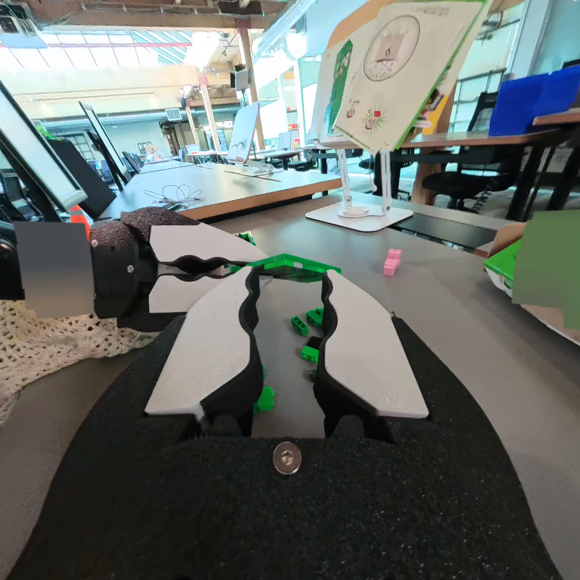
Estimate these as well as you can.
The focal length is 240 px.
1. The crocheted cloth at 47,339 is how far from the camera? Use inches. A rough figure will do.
10 inches
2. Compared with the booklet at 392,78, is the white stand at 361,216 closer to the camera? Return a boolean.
False
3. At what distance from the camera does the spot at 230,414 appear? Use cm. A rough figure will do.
7 centimeters
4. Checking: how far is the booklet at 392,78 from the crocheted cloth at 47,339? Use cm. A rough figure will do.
57 centimeters
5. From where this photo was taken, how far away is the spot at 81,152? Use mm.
4700 millimeters
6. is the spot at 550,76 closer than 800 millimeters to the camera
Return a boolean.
False
